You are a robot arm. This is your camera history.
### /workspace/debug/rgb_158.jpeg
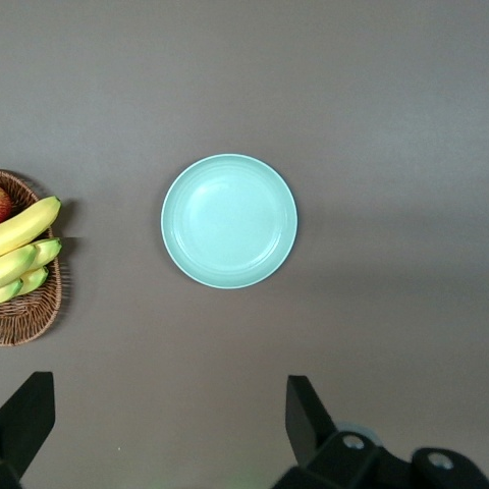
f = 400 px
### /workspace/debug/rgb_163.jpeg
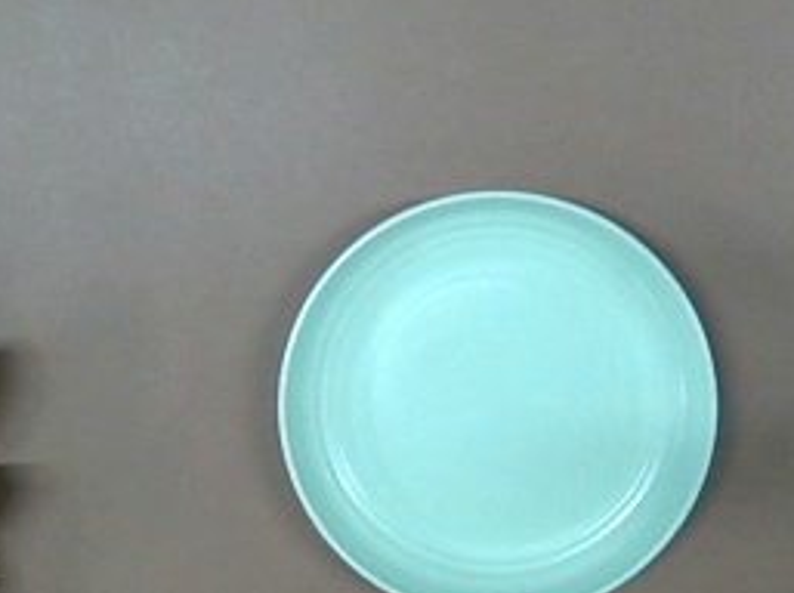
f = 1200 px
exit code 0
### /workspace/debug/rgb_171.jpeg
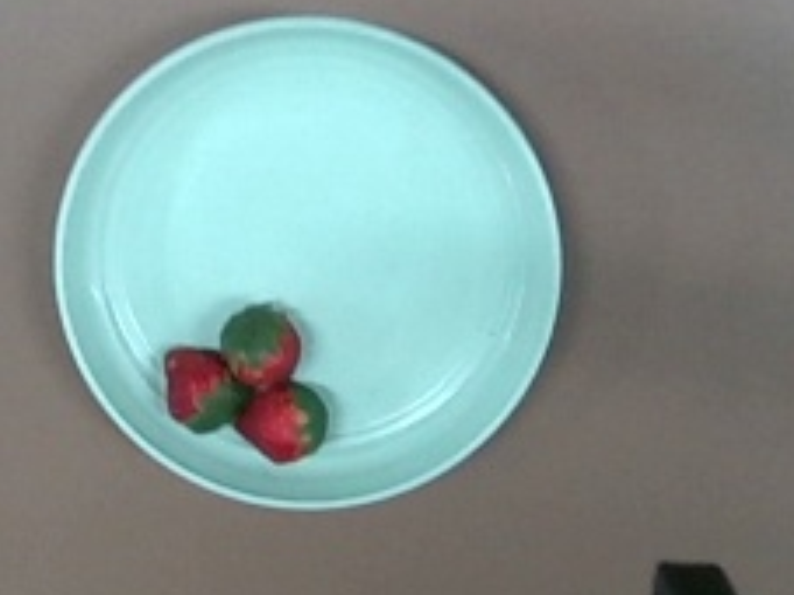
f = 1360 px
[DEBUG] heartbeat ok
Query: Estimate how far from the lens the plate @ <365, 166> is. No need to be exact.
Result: 0.55 m.
